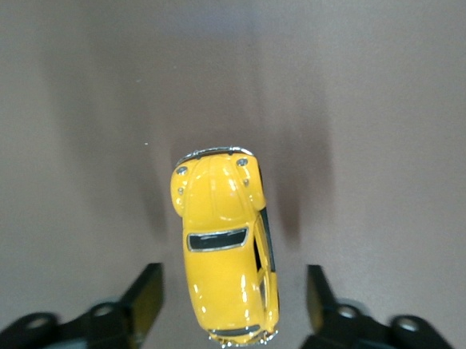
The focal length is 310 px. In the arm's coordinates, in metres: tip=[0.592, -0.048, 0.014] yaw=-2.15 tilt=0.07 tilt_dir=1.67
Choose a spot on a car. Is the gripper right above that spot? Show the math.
Car: at (225, 247)
Spot straight below the gripper: (237, 276)
Gap right in the image ≈ -0.003 m
Gap up in the image ≈ 0.024 m
Image right, in the arm's axes = (cos(yaw), sin(yaw)) = (cos(-2.15), sin(-2.15)) = (-0.547, -0.837)
Image up, in the arm's axes = (-sin(yaw), cos(yaw)) = (0.837, -0.547)
Move = gap right * image right + gap up * image up = -0.003 * (-0.547, -0.837) + 0.024 * (0.837, -0.547) = (0.022, -0.011) m
Goal = tip + move = (0.592, -0.048) + (0.022, -0.011) = (0.614, -0.059) m
Length of the move = sqrt(0.022^2 + (-0.011)^2) = 0.025 m
Lined up (within 0.02 m)? 0.025 >= 0.02, so no
